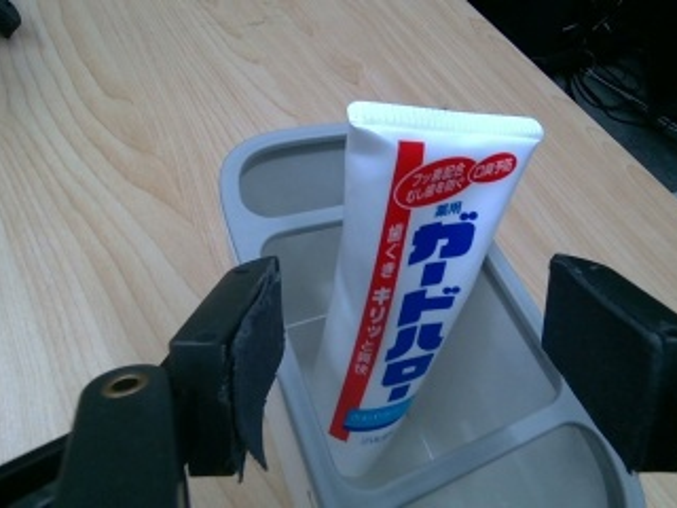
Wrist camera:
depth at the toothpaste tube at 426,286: 0.128 m
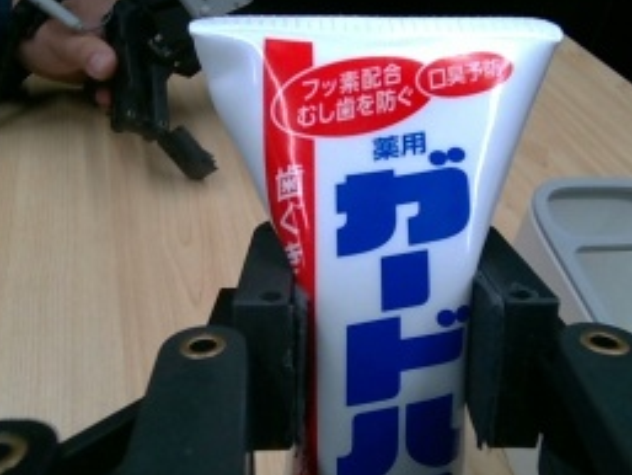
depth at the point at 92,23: 0.356 m
